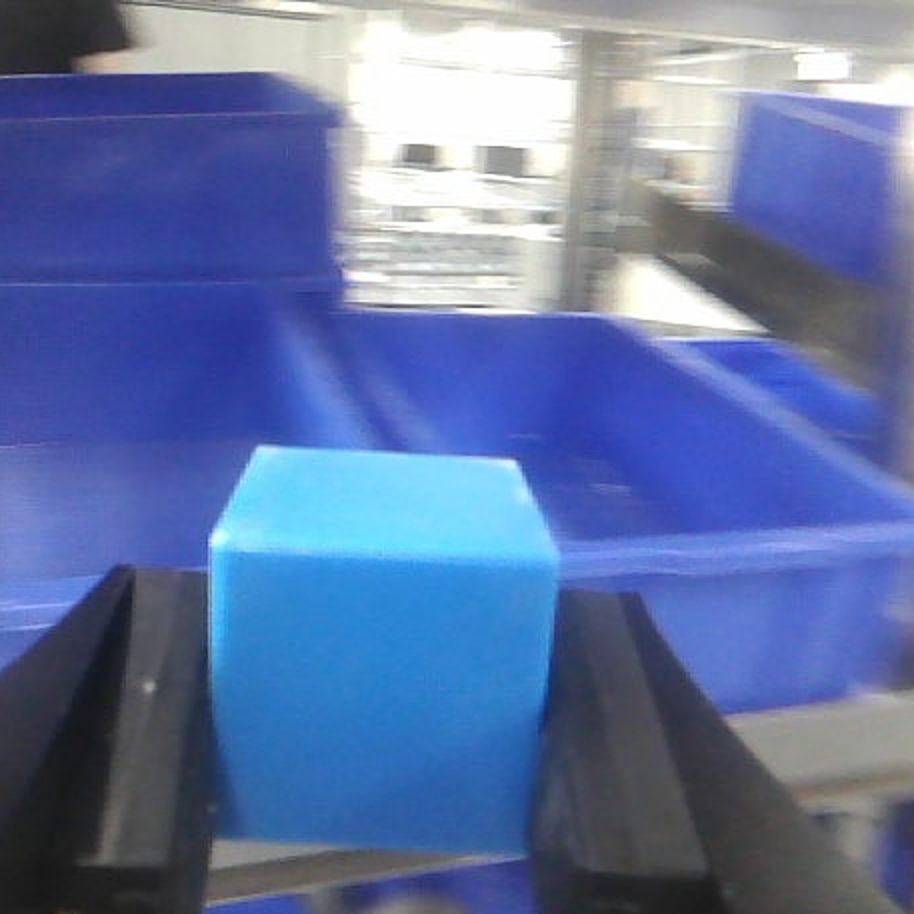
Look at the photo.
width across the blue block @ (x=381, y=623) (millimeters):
35
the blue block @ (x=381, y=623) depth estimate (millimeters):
99
